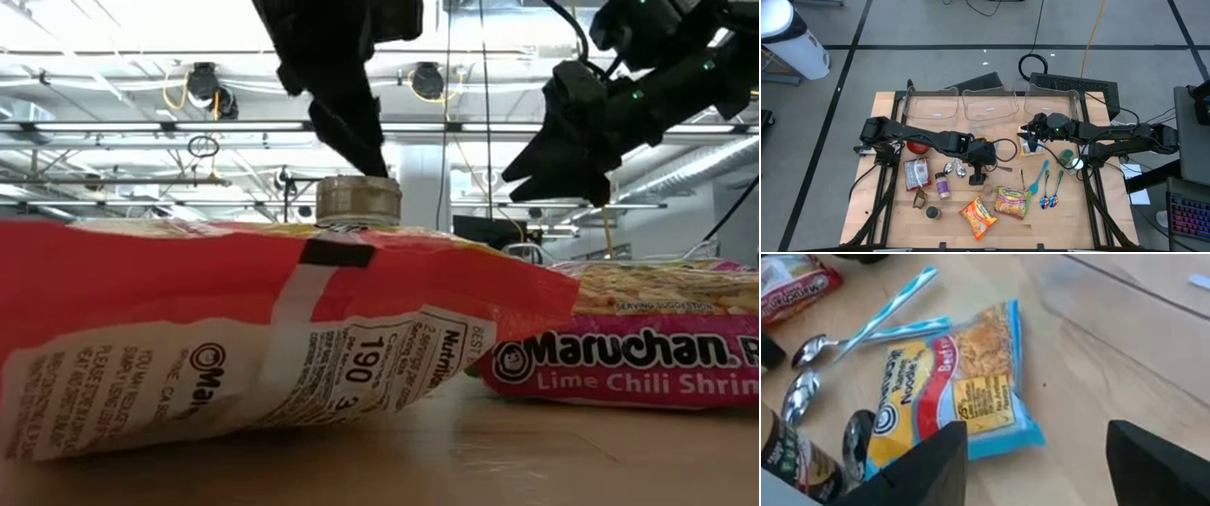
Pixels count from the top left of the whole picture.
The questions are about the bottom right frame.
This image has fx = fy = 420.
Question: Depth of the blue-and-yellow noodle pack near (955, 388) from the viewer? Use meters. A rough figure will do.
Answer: Approximately 0.27 m

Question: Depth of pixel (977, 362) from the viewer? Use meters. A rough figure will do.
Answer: Approximately 0.29 m

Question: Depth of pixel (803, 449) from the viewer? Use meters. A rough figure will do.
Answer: Approximately 0.26 m

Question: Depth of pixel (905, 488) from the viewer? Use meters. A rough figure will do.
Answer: Approximately 0.07 m

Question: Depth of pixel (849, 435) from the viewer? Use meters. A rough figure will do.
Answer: Approximately 0.31 m

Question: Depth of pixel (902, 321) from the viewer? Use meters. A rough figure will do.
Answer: Approximately 0.41 m

